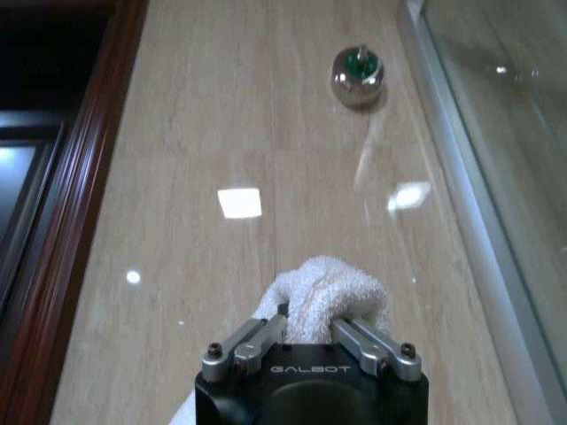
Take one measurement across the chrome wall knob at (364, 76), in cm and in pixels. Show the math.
True size ≈ 8.1 cm
Opposite edges: (331, 76), (383, 76)
Size in pixels = 383 - 331 = 52 px
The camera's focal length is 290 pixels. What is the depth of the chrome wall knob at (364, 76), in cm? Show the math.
Distance = focal length * true size / size in pixels = 290 * 8.1 / 52 = 45.2 cm
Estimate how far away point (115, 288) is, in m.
0.343
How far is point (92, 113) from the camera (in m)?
0.445
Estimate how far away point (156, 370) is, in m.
0.305
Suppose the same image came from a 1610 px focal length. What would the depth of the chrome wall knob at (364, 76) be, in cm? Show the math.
Distance = focal length * true size / size in pixels = 1610 * 8.1 / 52 = 250.8 cm
